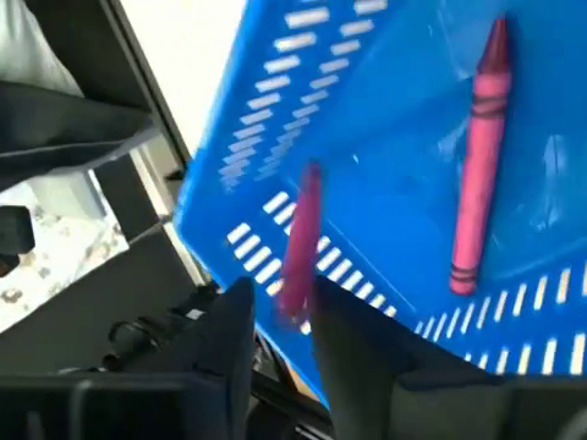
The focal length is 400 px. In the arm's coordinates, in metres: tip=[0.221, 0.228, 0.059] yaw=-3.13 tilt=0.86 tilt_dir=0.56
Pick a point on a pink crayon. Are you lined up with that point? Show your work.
Pink crayon: at (493, 71)
Going straight down, the gripper lands at: (404, 186)
Error right in the picture ≈ 0.014 m
Error up in the picture ≈ 0.048 m
Picture right, in the arm's axes = (cos(yaw), sin(yaw)) = (cos(-3.13), sin(-3.13)) = (-1.000, -0.012)
Picture up, in the arm's axes = (-sin(yaw), cos(yaw)) = (0.012, -1.000)
Move = error right × picture right + error up × picture up = 0.014 × (-1.000, -0.012) + 0.048 × (0.012, -1.000) = (-0.013, -0.048) m
Goal = tip + move = (0.221, 0.228) + (-0.013, -0.048) = (0.208, 0.180) m
Length of the move = √((-0.013)² + (-0.048)²) = 0.050 m
Lined up (within 0.02 m)? 0.050 ≥ 0.02, so no
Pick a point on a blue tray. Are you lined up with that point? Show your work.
Blue tray: at (344, 93)
Going straight down, the gripper lands at: (404, 186)
Error right in the picture ≈ -0.031 m
Error up in the picture ≈ 0.025 m
Picture right, in the arm's axes = (cos(yaw), sin(yaw)) = (cos(-3.13), sin(-3.13)) = (-1.000, -0.012)
Picture up, in the arm's axes = (-sin(yaw), cos(yaw)) = (0.012, -1.000)
Move = error right × picture right + error up × picture up = -0.031 × (-1.000, -0.012) + 0.025 × (0.012, -1.000) = (0.031, -0.025) m
Goal = tip + move = (0.221, 0.228) + (0.031, -0.025) = (0.252, 0.203) m
Length of the move = √(0.031² + (-0.025)²) = 0.040 m
Lined up (within 0.02 m)? 0.040 ≥ 0.02, so no
